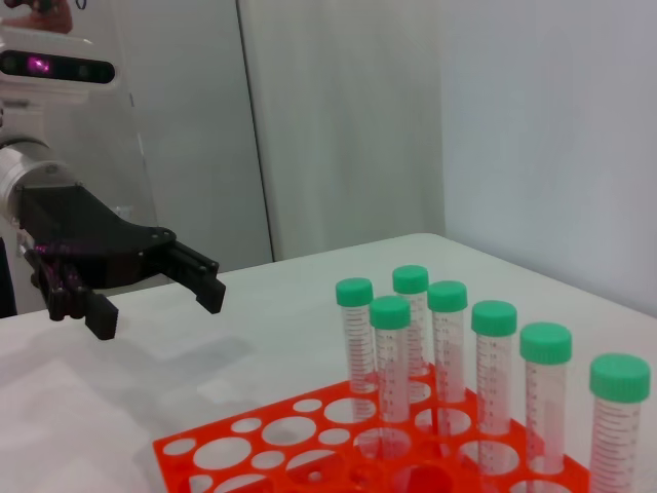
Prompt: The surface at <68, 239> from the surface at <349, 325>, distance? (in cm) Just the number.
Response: 18

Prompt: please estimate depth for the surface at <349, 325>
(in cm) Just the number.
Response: 36

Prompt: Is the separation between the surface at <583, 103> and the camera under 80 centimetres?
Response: yes

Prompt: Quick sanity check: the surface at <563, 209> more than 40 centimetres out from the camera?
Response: yes

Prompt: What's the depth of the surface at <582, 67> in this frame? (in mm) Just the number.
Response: 589

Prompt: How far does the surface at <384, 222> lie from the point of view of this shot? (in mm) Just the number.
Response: 1166

